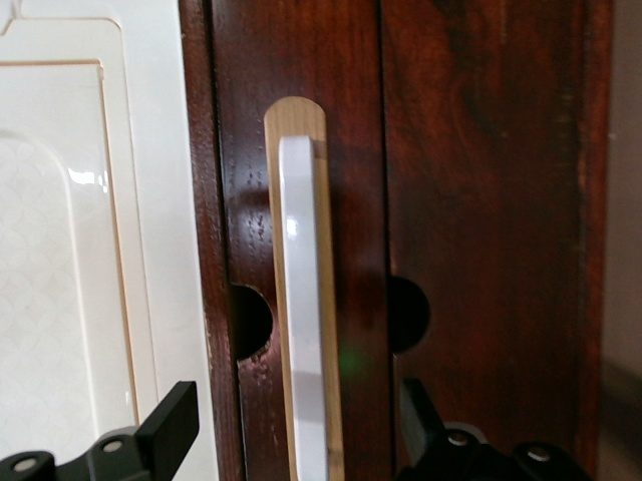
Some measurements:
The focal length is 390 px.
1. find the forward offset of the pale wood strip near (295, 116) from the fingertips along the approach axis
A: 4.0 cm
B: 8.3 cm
A: 4.0 cm
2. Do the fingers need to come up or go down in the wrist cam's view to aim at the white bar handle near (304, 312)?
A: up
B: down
A: up
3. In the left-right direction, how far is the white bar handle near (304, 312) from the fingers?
right: 0.4 cm
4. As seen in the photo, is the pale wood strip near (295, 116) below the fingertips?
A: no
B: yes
A: no
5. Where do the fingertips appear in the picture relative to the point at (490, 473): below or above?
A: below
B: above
B: above
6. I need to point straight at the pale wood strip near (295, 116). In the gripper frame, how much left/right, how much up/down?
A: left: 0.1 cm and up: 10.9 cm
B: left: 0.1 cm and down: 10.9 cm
A: left: 0.1 cm and up: 10.9 cm
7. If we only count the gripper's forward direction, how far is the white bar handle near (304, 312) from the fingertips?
0.7 cm
